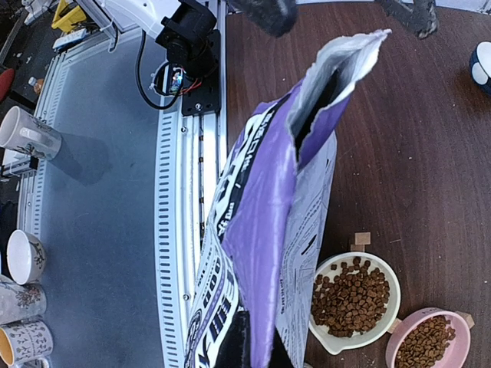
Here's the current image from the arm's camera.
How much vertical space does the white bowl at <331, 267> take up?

0.061 metres

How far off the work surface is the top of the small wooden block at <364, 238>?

0.043 metres

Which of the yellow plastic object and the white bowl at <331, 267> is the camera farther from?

The yellow plastic object

